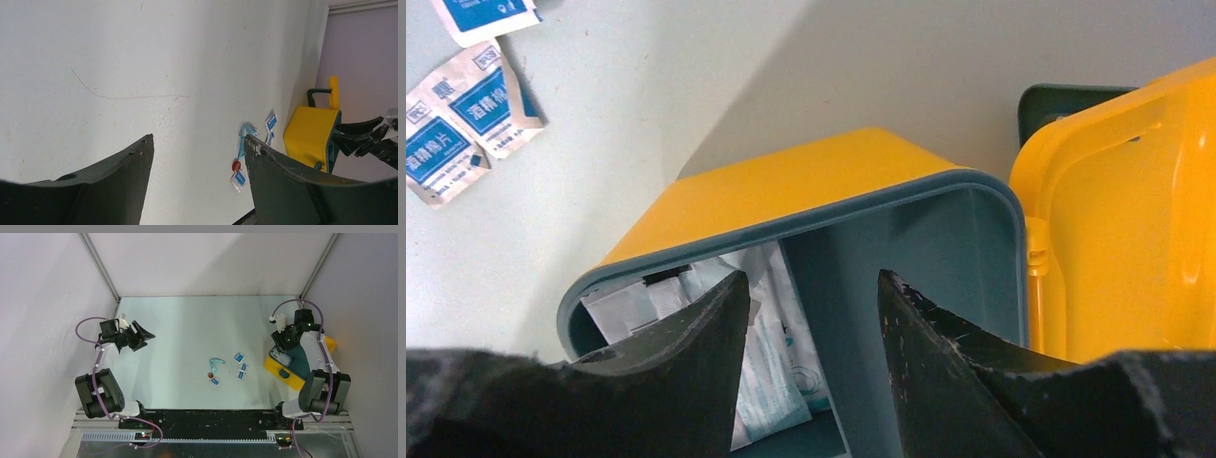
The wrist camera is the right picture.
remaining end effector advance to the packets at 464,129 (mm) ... 100
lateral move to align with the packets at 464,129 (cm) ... 18.9 left
